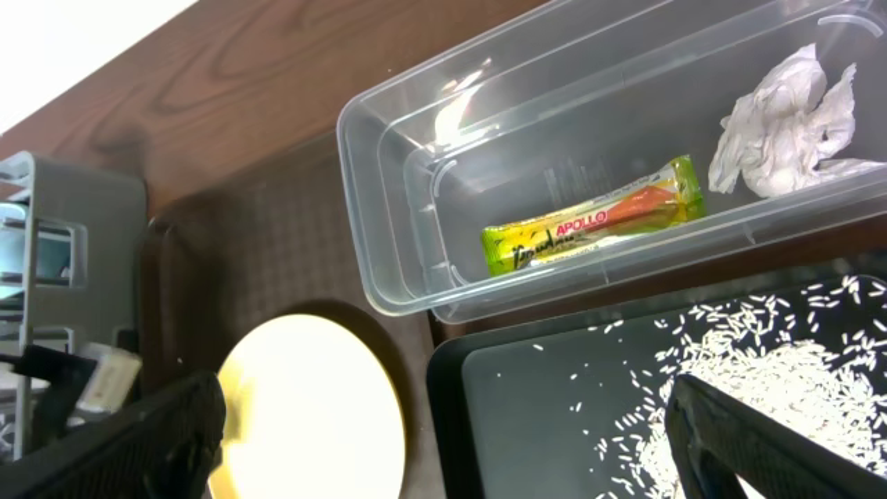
Does pointing the jaws straight at the black tray near 519,452 require an upward or a downward shift in the gripper camera image?
A: up
B: down
B
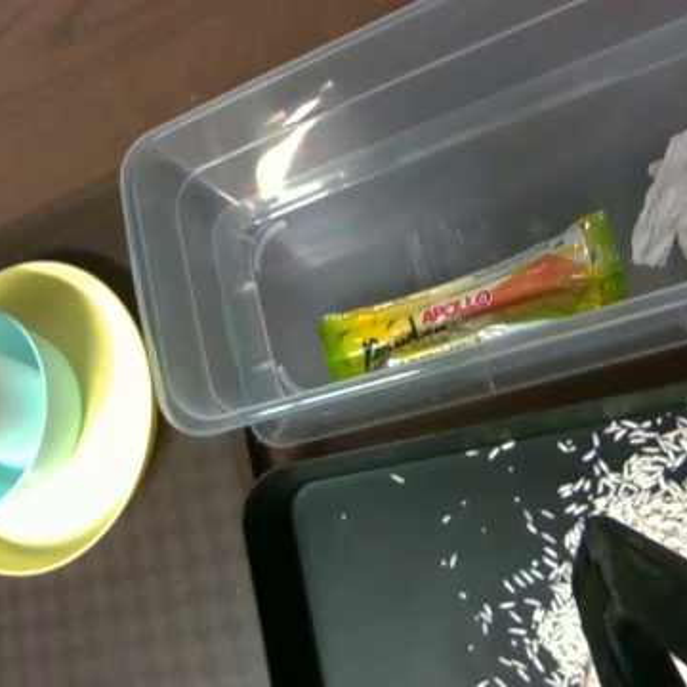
Does pointing the jaws straight at the black tray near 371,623 require an upward or a downward shift in the gripper camera image?
A: down
B: up
A
